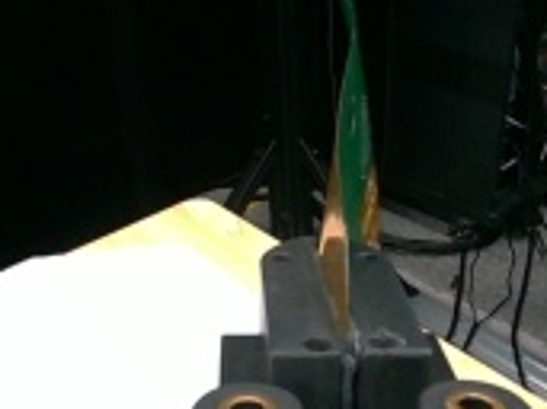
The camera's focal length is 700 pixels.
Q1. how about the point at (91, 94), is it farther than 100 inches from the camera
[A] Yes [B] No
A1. B

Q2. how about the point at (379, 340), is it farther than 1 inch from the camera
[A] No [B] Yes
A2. B

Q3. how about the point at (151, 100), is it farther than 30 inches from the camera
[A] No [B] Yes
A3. B

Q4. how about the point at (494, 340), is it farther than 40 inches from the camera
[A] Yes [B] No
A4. A

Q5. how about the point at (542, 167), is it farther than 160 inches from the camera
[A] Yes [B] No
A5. B

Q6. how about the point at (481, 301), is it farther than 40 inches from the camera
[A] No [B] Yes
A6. B

